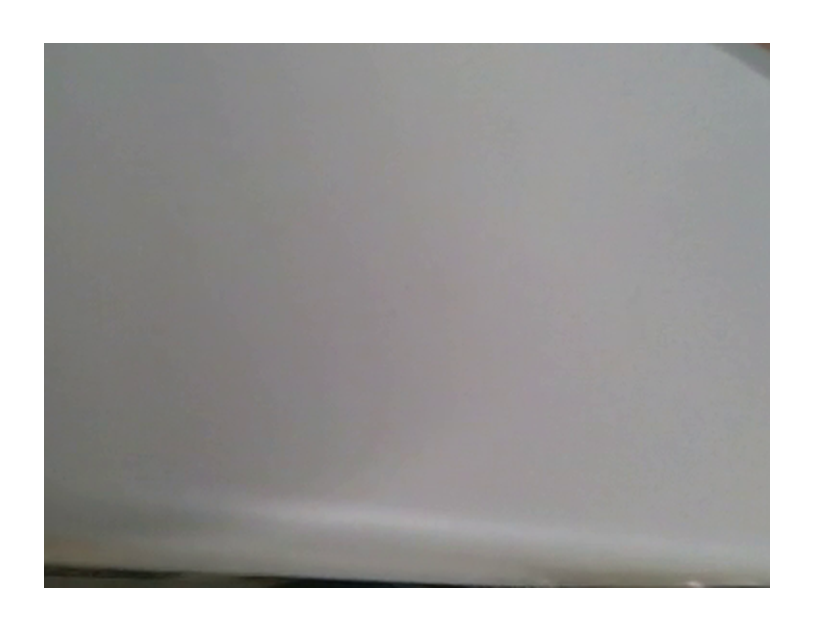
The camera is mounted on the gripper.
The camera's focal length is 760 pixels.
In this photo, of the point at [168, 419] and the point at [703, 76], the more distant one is the point at [703, 76].
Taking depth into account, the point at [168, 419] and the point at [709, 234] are 4.4 cm apart.
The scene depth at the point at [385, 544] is 4.8 cm.
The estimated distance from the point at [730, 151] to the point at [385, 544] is 4.4 cm.
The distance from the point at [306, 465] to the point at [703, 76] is 4.8 cm.
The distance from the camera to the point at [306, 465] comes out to 4.6 cm.
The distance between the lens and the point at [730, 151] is 6.7 cm.
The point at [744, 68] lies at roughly 7.3 cm from the camera.
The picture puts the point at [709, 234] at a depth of 6.2 cm.
